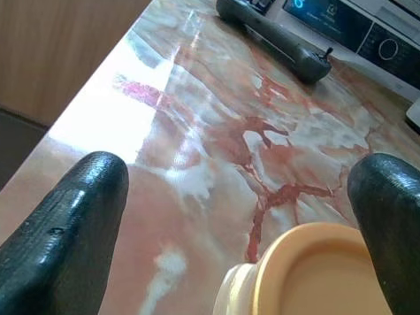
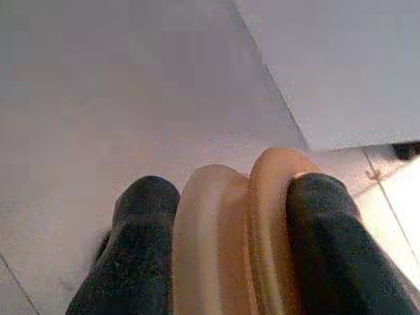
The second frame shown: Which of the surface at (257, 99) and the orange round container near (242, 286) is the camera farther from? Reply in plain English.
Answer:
It would be the surface at (257, 99).
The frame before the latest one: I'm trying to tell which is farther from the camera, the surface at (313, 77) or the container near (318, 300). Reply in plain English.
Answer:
Looks like the surface at (313, 77).
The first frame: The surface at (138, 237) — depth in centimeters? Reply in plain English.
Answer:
It's 17.8 cm away.
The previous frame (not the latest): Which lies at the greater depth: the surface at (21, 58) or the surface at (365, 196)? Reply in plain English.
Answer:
The surface at (21, 58), it's more distant.
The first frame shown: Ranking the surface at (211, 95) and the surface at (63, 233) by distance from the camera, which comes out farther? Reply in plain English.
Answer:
The surface at (211, 95) is farther.
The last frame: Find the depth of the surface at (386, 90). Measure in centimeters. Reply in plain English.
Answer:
46.1 cm from the camera.
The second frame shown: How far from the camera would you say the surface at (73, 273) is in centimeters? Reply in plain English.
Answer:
61.3 cm or so.
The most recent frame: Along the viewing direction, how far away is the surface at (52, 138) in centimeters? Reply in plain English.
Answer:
The surface at (52, 138) sits about 61.7 cm away.
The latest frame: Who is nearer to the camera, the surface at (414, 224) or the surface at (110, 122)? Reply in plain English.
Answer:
Closer: the surface at (110, 122)
